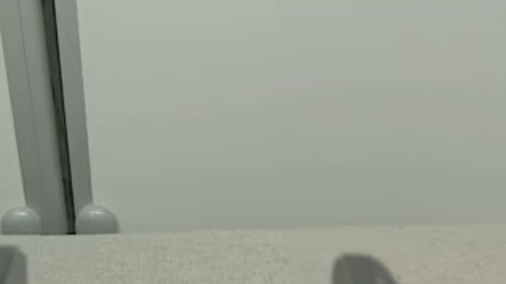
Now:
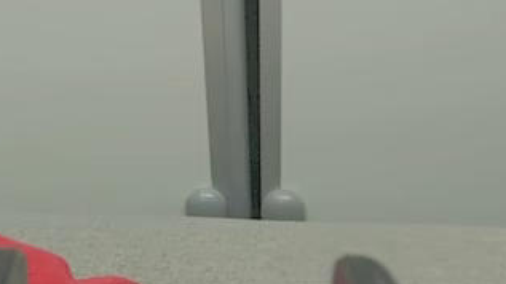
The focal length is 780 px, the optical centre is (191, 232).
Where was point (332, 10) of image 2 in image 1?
[126, 32]
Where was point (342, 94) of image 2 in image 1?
[143, 112]
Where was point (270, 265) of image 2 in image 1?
[40, 278]
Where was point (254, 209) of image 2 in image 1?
[69, 225]
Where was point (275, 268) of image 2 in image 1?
[44, 280]
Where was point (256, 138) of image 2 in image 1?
[66, 156]
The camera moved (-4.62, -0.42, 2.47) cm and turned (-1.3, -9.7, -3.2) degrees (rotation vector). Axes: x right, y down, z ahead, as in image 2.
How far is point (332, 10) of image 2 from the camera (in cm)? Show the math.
Same point in image 1: (126, 32)
Lens distortion: small
With the camera's turn undone = (126, 32) rotated by (1.3, 9.7, 3.2) degrees = (270, 13)
Disparity in x = 270 - 332 = -62 px
Pixels from centre = 270 - 191 = 79 px
Depth = (focal length × move right - pixels from centre × move ahead) / disparity = (780 × (-4.62) - 79 × 2.47) / (-62) = (-3603.6 - 195.13) / (-62) = -3798.73 / (-62) = 61.3 cm
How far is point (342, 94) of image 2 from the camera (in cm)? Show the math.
Same point in image 1: (143, 112)
Lens distortion: small
With the camera's turn undone = (143, 112) rotated by (1.3, 9.7, 3.2) degrees = (283, 94)
Disparity in x = 283 - 342 = -59 px
Pixels from centre = 283 - 191 = 92 px
Depth = (focal length × move right - pixels from centre × move ahead) / disparity = (780 × (-4.62) - 92 × 2.47) / (-59) = (-3603.6 - 227.24) / (-59) = -3830.84 / (-59) = 64.9 cm
